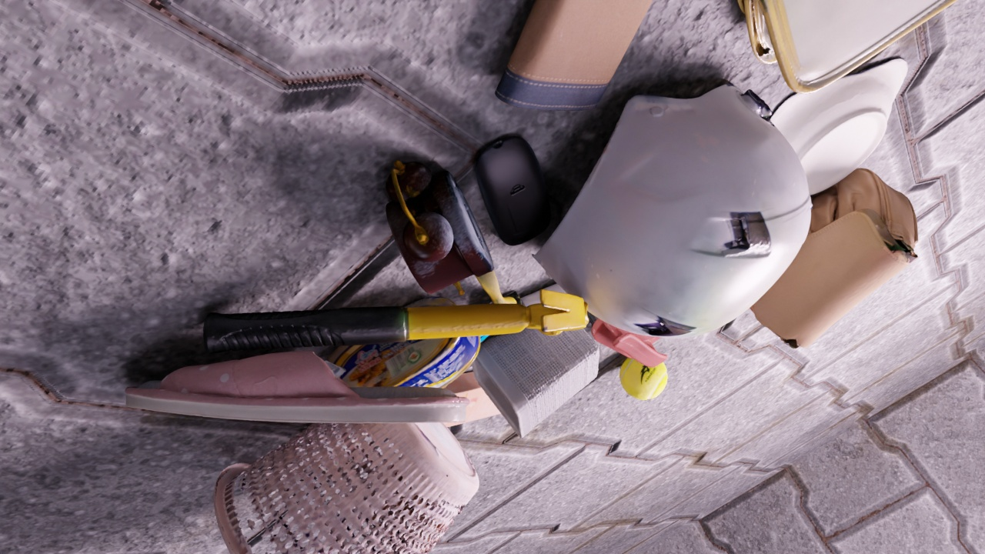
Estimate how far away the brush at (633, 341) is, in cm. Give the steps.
Opposite edges: (591, 332), (666, 357)
Actual size across the line of sight ≈ 9.3 cm
Size in pixels = √((666 − 591)² + (357 − 332)²) = 79 px
Focal length ≈ 710 px
Distance from the camera = focal length × actual size ÷ size in pixels = 710 × 9.3 ÷ 79 = 83.6 cm
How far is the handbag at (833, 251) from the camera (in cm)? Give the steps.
Opposite edges: (755, 317), (905, 195)
Actual size across the line of sight ≈ 21.9 cm
Size in pixels = √((905 − 755)² + (317 − 195)²) = 193 px
Distance from the camera = focal length × actual size ÷ size in pixels = 710 × 21.9 ÷ 193 = 80.6 cm
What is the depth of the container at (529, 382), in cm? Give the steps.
Opposite edges: (494, 404), (584, 330)
Actual size across the line of sight ≈ 12.6 cm
Size in pixels = √((584 − 494)² + (404 − 330)²) = 117 px
Distance from the camera = focal length × actual size ÷ size in pixels = 710 × 12.6 ÷ 117 = 76.5 cm
